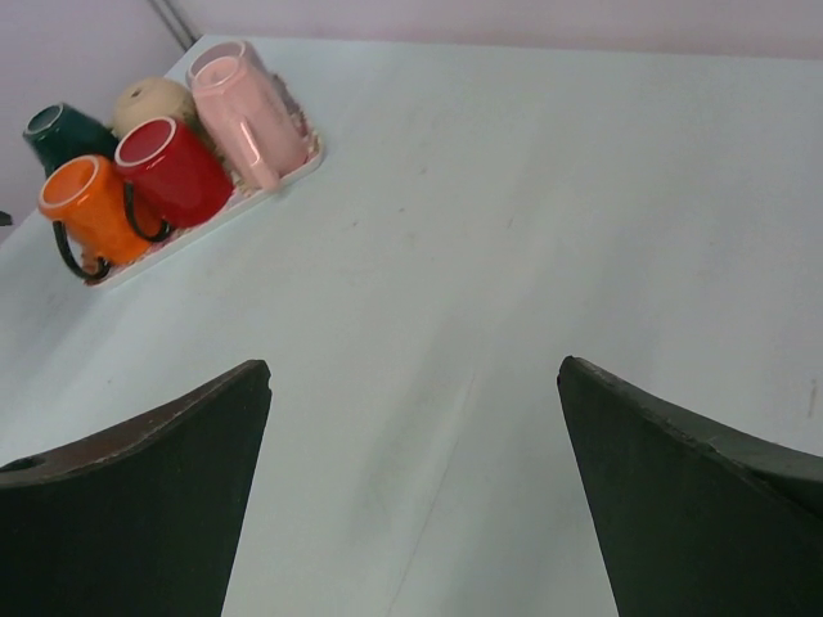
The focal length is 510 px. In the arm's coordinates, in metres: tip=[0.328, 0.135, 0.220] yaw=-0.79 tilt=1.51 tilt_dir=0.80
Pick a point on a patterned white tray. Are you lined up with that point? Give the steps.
Patterned white tray: pixel (257, 193)
Going straight down, the gripper lands at: (506, 520)
Offset right in the picture ~ -0.224 m
Offset up in the picture ~ 0.336 m
Picture right, in the arm's axes = (cos(yaw), sin(yaw)) = (cos(-0.79), sin(-0.79)) = (0.704, -0.710)
Picture up, in the arm's axes = (-sin(yaw), cos(yaw)) = (0.710, 0.704)
Move = offset right * picture right + offset up * picture up = -0.224 * (0.704, -0.710) + 0.336 * (0.710, 0.704) = (0.081, 0.396) m
Goal = tip + move = (0.328, 0.135) + (0.081, 0.396) = (0.409, 0.531) m
Distance to move = sqrt(0.081**2 + 0.396**2) = 0.404 m
Lined up (within 0.02 m)? 0.404 >= 0.02, so no
